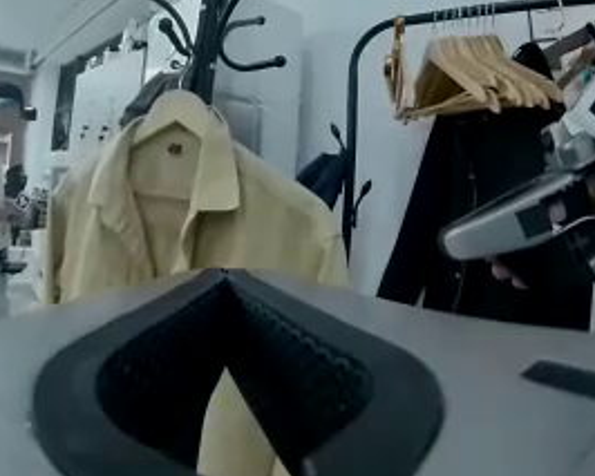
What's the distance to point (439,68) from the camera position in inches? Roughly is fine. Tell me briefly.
26 inches.
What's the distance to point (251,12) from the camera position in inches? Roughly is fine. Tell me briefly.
31 inches.
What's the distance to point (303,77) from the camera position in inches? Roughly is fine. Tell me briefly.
44 inches.
